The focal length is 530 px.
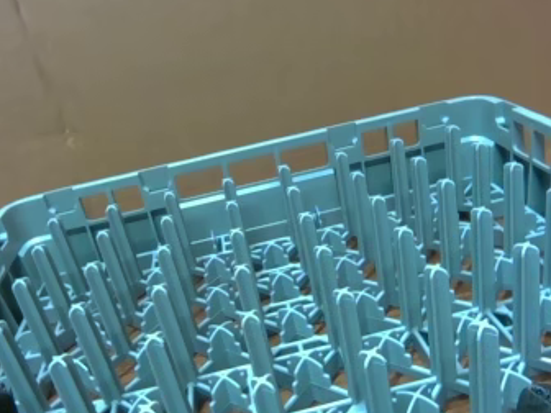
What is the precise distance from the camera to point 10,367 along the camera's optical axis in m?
0.342

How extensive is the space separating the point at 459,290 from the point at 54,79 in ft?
1.465

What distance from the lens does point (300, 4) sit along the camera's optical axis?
55.7 centimetres

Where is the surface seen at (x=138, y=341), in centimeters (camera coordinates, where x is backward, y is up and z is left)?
(-41.9, -10.8, 10.9)

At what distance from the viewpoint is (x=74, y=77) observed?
21.90 inches

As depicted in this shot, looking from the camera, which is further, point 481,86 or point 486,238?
point 481,86

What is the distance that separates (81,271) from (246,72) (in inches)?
10.56

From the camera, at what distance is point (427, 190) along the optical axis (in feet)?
1.642

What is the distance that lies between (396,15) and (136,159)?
324 mm

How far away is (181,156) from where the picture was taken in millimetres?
603

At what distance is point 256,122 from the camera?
59.9 cm

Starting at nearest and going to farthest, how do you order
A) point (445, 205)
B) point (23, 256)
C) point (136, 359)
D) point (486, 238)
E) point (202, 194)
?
point (486, 238), point (136, 359), point (445, 205), point (23, 256), point (202, 194)

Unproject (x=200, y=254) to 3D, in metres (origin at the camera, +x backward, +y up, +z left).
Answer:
(-0.530, -0.048, 0.075)

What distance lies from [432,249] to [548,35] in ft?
1.027

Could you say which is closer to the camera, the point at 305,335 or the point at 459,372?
the point at 459,372

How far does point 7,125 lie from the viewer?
1.856 feet

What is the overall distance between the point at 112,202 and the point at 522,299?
1.207 feet

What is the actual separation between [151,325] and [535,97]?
50.6cm

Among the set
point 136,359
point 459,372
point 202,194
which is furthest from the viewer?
point 202,194

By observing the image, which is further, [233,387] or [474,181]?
[474,181]

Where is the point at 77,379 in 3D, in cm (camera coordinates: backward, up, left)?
(-28.3, -9.4, 10.7)

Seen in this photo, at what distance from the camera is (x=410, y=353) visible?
36.5 centimetres

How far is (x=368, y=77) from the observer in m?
0.596
